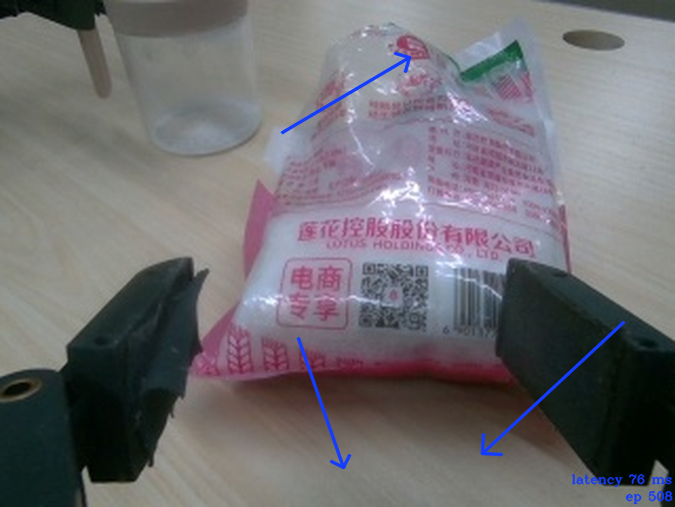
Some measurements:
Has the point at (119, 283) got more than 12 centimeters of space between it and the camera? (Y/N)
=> Y
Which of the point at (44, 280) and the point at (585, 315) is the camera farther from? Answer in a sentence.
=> The point at (44, 280) is further.
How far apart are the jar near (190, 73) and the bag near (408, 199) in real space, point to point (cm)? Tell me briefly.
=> Around 16.1 centimeters, point to point.
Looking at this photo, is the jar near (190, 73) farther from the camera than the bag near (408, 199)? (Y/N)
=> Y
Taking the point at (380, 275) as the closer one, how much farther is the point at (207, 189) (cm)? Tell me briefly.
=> About 11.6 centimeters.
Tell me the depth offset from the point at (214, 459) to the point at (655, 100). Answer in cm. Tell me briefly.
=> 18.7 centimeters more distance.
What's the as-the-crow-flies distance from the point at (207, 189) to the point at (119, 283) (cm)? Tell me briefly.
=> roughly 8.1 centimeters
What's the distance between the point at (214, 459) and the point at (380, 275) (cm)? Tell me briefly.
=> Best guess: 8.6 centimeters.
